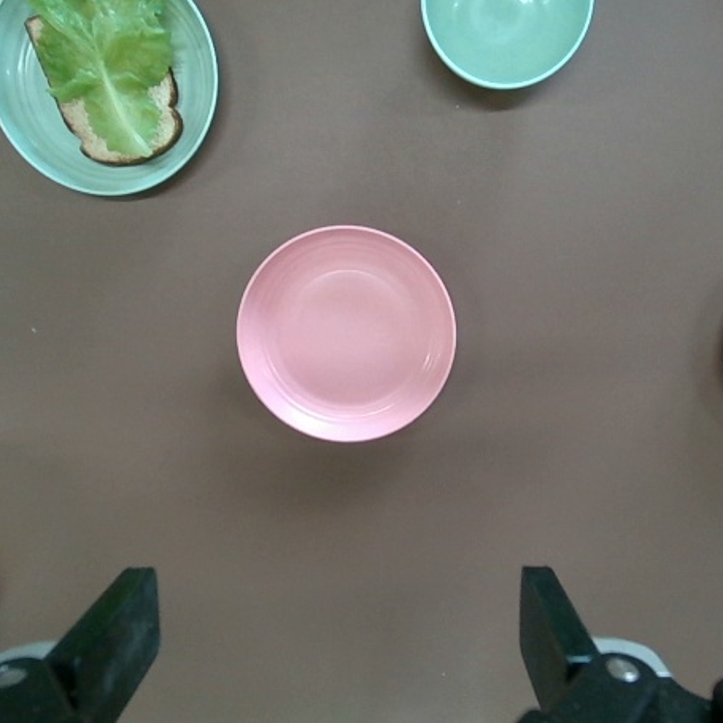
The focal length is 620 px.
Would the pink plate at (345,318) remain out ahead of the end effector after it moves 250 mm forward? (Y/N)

Y

